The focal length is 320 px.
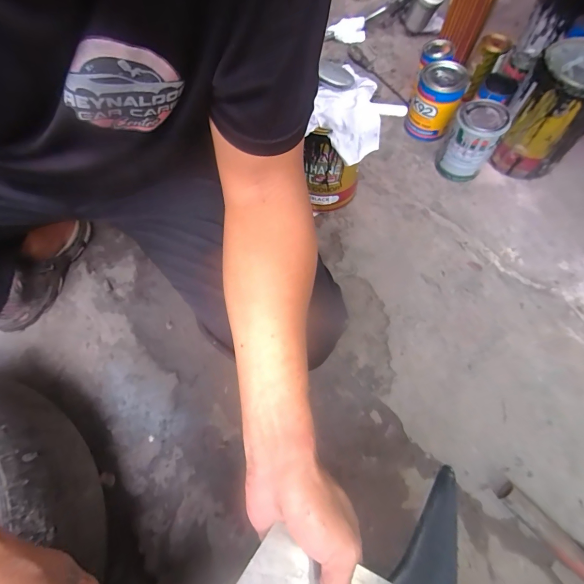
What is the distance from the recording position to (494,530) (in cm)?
49.6

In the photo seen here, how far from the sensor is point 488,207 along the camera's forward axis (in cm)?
72.7

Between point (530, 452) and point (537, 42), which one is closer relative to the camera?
point (530, 452)

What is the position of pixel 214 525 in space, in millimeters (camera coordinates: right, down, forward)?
(-123, 371, 514)

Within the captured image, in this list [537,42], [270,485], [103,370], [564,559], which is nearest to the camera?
[270,485]

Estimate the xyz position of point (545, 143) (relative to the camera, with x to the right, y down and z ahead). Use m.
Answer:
(0.516, -0.304, 0.658)

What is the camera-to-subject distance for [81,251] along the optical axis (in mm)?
683

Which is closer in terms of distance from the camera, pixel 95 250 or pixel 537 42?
pixel 95 250

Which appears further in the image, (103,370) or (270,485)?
(103,370)

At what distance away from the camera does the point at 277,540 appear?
25.1 centimetres

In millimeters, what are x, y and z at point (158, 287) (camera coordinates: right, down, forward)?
(-279, -9, 675)

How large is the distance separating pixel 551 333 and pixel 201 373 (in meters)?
0.67

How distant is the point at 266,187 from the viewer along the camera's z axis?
0.29m

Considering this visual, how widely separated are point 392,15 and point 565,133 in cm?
66.9

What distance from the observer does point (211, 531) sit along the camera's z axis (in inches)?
20.10

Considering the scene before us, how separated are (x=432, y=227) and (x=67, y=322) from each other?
792 mm

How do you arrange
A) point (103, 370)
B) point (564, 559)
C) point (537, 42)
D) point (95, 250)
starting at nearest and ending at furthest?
point (564, 559)
point (103, 370)
point (95, 250)
point (537, 42)

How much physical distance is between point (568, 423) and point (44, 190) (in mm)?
849

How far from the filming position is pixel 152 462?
0.55 m

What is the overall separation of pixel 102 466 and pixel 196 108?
578 millimetres

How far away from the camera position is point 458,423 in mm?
556

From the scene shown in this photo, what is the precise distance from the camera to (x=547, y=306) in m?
0.62

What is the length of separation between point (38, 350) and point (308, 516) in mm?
653
